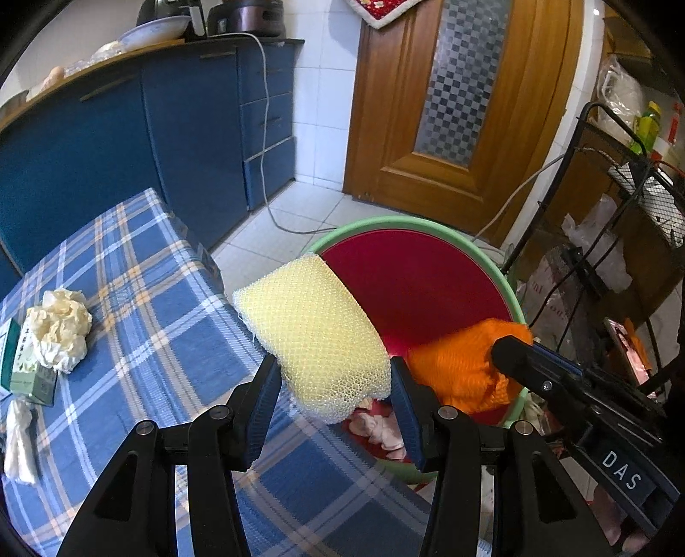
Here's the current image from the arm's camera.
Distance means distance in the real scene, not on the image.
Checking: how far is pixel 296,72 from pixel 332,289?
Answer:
1249mm.
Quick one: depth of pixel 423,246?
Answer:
281mm.
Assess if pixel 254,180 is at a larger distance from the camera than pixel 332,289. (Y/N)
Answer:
Y.
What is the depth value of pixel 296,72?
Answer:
876mm.
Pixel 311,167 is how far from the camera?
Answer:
1255mm.
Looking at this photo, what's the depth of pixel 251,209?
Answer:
1087mm.
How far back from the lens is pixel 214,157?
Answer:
733mm.
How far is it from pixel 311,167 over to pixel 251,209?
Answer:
405mm.
